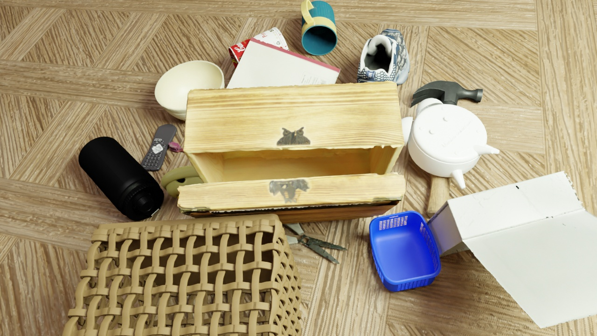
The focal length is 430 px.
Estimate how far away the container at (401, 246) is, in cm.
67.6
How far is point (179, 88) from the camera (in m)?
0.901
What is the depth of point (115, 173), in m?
0.777
